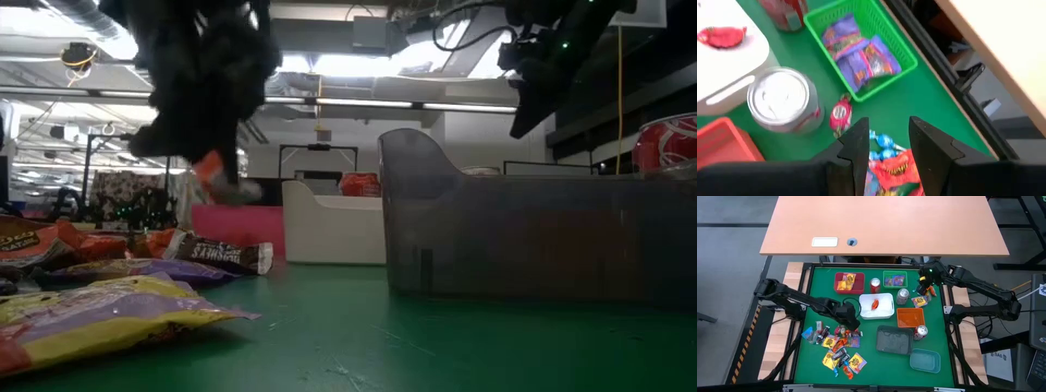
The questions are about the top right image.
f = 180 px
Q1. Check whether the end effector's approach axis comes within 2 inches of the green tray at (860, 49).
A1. yes

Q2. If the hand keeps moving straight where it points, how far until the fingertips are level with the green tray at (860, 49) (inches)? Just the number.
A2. 8.0

